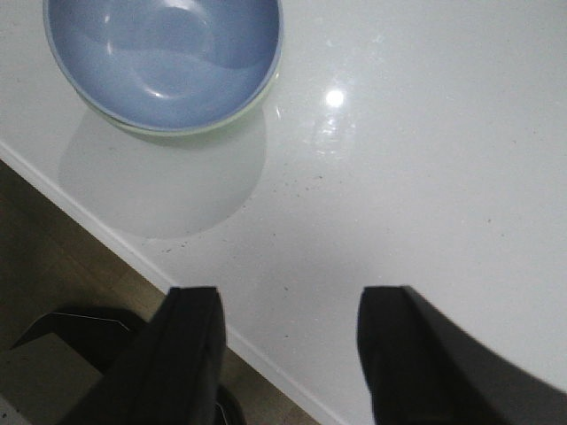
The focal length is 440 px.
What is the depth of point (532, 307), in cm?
28.9
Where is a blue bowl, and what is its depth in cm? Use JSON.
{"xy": [170, 66], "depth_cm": 33.2}
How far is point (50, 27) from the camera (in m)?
0.248
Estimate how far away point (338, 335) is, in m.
0.280
